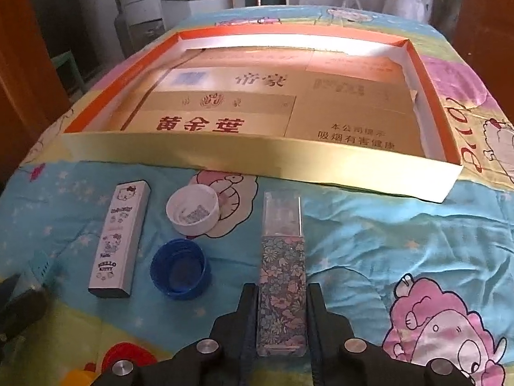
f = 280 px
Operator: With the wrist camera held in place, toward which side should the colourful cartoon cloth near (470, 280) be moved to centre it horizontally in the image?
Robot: left
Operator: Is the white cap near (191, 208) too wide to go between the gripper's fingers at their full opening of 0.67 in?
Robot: Yes.
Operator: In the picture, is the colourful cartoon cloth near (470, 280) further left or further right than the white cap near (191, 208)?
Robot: right
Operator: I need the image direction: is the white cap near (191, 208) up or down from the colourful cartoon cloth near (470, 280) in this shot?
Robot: up
